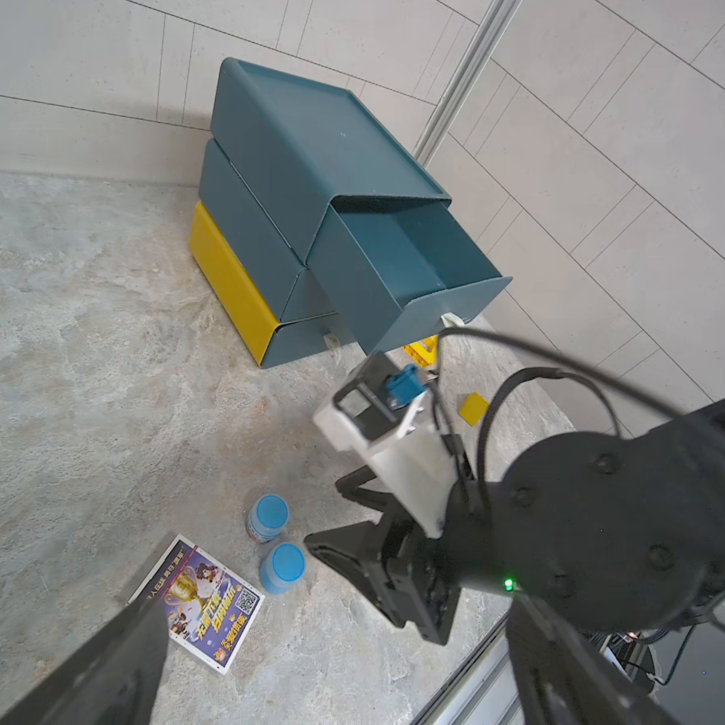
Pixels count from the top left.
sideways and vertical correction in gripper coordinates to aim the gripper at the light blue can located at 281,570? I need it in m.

0.051 m to the left, 0.194 m down.

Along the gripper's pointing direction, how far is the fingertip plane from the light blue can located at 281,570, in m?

0.163 m.

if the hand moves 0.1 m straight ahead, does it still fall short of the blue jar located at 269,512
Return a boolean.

True

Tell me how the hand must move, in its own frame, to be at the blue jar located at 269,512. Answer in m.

0.064 m to the left, 0.169 m down, 0.197 m forward.

